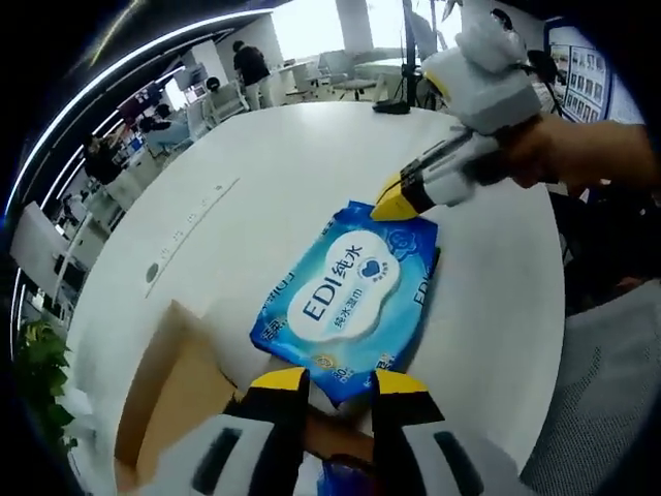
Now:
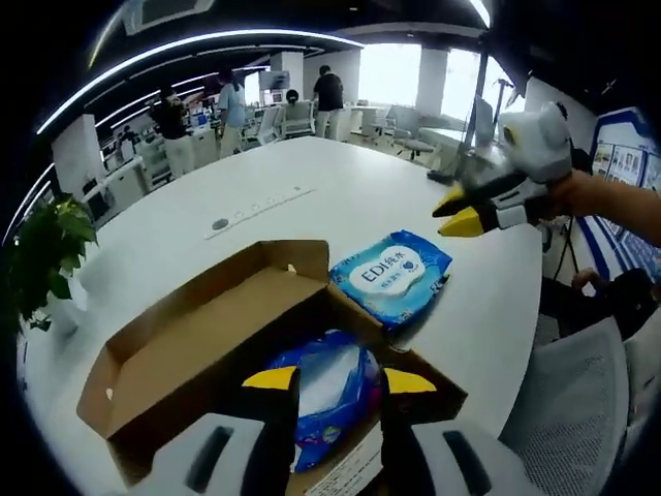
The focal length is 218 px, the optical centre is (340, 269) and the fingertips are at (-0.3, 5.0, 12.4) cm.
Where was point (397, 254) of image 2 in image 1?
[349, 252]
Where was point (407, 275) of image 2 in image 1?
[373, 289]
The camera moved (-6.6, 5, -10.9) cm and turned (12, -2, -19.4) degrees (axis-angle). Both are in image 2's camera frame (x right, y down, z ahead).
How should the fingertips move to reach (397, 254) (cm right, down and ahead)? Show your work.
Same point in image 1: (349, 252)
Lens distortion: small
Without the rotation = (349, 252) rotated by (-12, 2, 19.4) degrees = (354, 302)
Disparity in y = 302 − 254 = 48 px
Pixels from centre = 302 − 269 = 33 px
Depth = (focal length × move down − pixels from centre × move ahead) / disparity = (218 × 5 − 33 × (-10.9)) / 48 = (1090 − (-359.7)) / 48 = 1449.7 / 48 = 30.2 cm
Right of the camera = (x − centre x) × depth / focal length = (397 − 340) × 30.2 / 218 = 7.9 cm
Down from the camera = (y − centre y) × depth / focal length = (254 − 269) × 30.2 / 218 = -2.1 cm
Offset = (right, down, depth) − fingertips = (7.9, -2.1, 30.2) − (-0.3, 5.0, 12.4) = (8.2, -7.1, 17.8) cm
Between the fingers? no
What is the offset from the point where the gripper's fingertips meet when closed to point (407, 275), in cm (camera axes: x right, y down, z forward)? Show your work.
Same point in image 1: (373, 289)
Lens distortion: small
Without the rotation = (373, 289) rotated by (-12, 2, 19.4) degrees = (366, 348)
Disparity in y = 348 − 275 = 73 px
Pixels from centre = 348 − 269 = 79 px
Depth = (focal length × move down − pixels from centre × move ahead) / disparity = (218 × 5 − 79 × (-10.9)) / 73 = (1090 − (-861.1)) / 73 = 1951.1 / 73 = 26.7 cm
Right of the camera ≈ 8.4 cm
Down from the camera ≈ 0.8 cm
Offset = (right, down, depth) − fingertips = (8.4, 0.8, 26.7) − (-0.3, 5.0, 12.4) = (8.7, -4.2, 14.3) cm
Between the fingers? no
